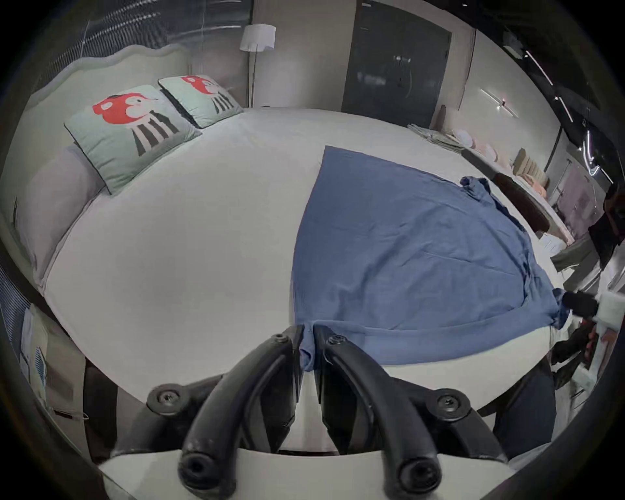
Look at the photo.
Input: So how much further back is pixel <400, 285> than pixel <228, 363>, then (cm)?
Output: roughly 5.9 centimeters
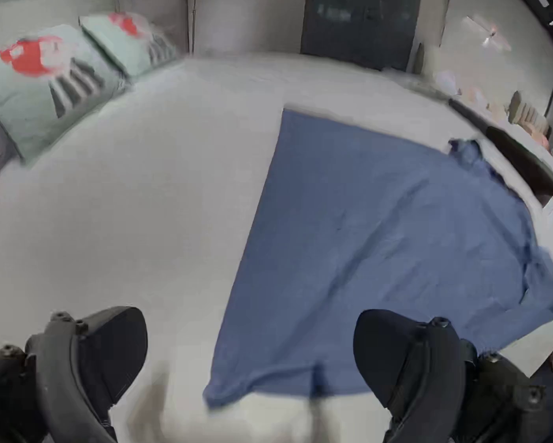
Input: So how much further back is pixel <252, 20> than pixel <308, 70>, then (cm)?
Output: roughly 107.6 centimeters
